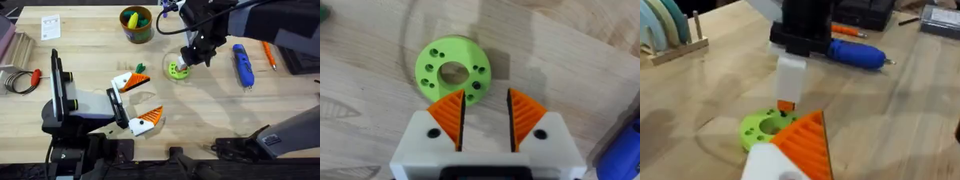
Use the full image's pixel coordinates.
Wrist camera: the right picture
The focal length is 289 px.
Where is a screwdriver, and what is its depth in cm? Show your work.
Pixel: (857, 54)
Edge pixels: (859, 66), (865, 44)
Size in the image = sqrt((865 - 859)**2 + (66 - 44)**2) = 23 px
Real size ~ 4.6 cm
Depth = focal length * real size / size in the image = 289 * 4.6 / 23 = 57.8 cm
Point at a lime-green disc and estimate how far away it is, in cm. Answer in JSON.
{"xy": [764, 127], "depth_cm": 41.0}
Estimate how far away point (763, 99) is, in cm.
48.0
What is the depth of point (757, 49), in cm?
62.9
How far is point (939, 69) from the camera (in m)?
0.630
